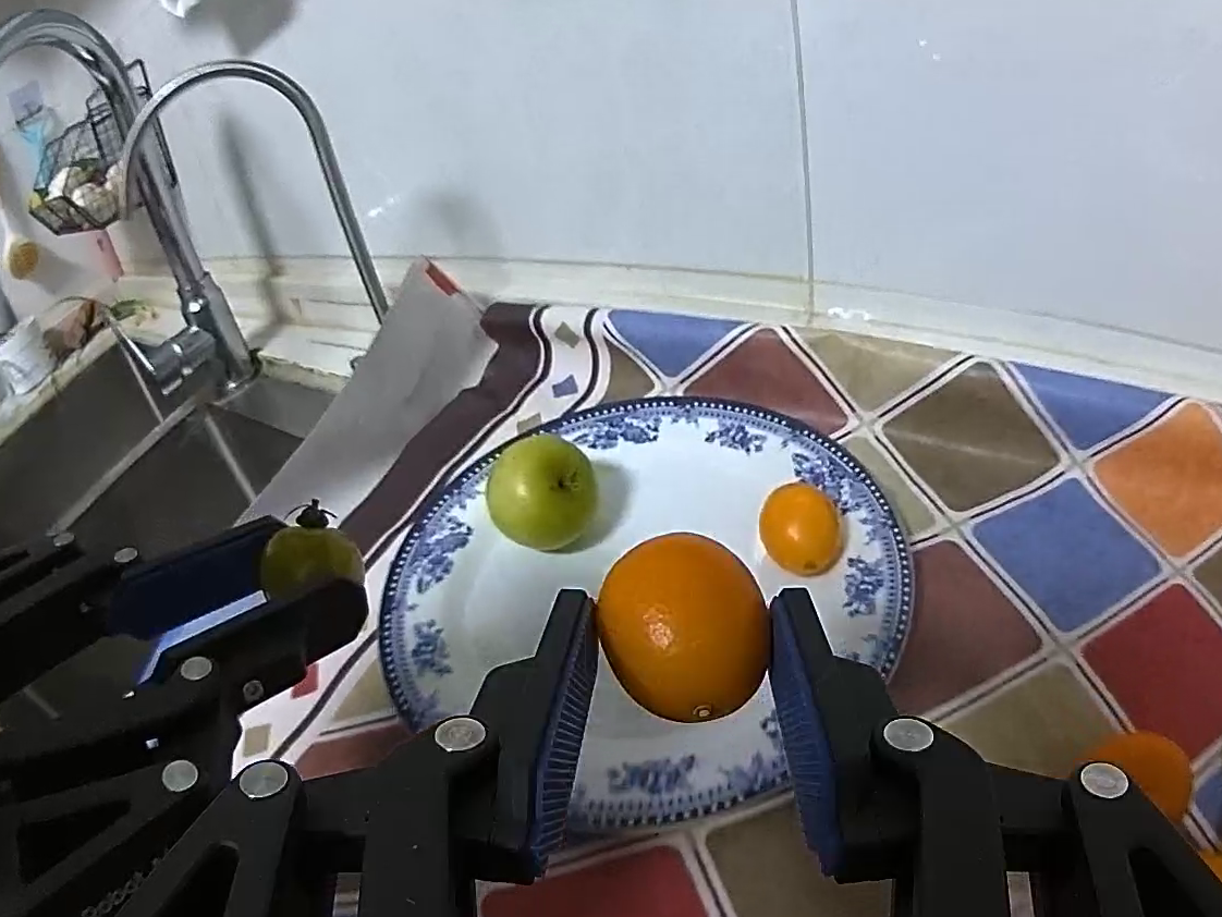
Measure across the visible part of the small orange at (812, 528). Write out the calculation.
Actual size ≈ 3.3 cm
Opposite edges: (759, 528), (843, 528)
Size in the image = 843 - 759 = 84 px
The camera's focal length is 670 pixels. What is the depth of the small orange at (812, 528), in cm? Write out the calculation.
Depth = focal length · actual size / size in the image = 670 · 3.3 / 84 = 26.3 cm
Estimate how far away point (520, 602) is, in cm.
26.7
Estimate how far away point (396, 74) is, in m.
0.35
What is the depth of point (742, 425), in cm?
32.7
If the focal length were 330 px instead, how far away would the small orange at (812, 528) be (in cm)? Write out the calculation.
Depth = focal length · actual size / size in the image = 330 · 3.3 / 84 = 13.0 cm
